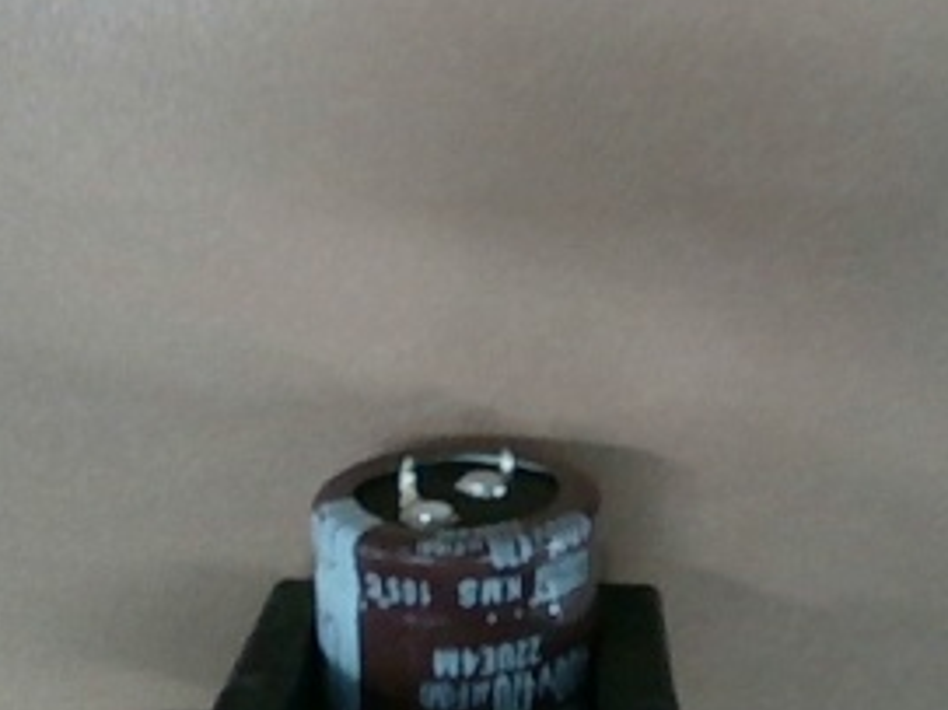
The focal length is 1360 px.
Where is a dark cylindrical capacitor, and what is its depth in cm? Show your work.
Location: (453, 547)
Opposite edges: (330, 704), (589, 704)
Size in the image = 589 - 330 = 259 px
Real size ≈ 2.6 cm
Distance = focal length × real size / size in the image = 1360 × 2.6 / 259 = 13.7 cm
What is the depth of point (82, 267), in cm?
15.9
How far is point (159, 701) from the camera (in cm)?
16.8
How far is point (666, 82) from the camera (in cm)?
15.5
